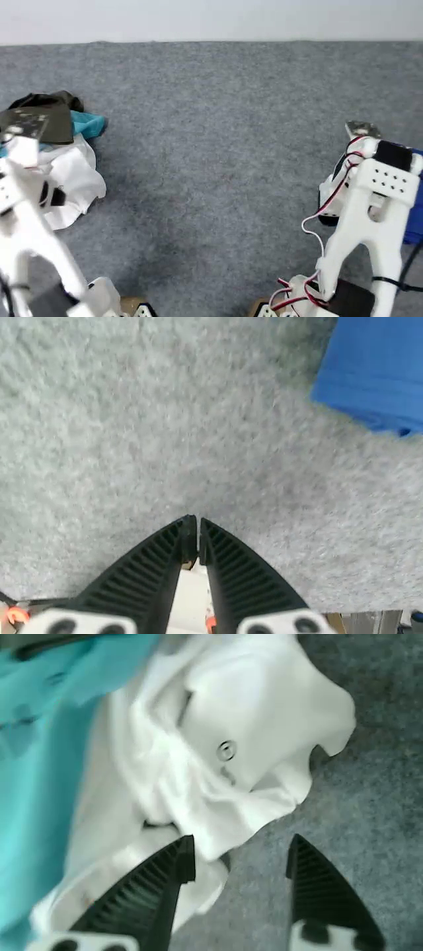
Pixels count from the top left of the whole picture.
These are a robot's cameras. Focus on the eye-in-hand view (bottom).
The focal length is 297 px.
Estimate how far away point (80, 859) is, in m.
0.13
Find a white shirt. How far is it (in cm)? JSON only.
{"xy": [264, 706], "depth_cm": 14.3}
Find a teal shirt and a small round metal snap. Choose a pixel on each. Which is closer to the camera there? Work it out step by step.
Teal shirt: at (46, 732), depth ≈ 11.0 cm
Small round metal snap: at (226, 751), depth ≈ 16.9 cm
Depths: 11.0 < 16.9
Answer: teal shirt
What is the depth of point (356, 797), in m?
0.18
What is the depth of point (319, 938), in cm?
7.5
